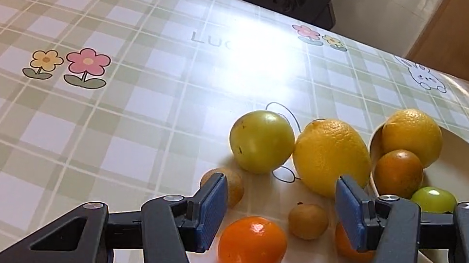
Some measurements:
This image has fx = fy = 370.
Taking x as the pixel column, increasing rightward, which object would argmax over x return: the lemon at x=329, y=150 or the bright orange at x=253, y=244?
the lemon

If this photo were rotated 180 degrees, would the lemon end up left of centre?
yes

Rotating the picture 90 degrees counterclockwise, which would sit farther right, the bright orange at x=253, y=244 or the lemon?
the bright orange

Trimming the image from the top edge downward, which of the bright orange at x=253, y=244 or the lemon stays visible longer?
the bright orange

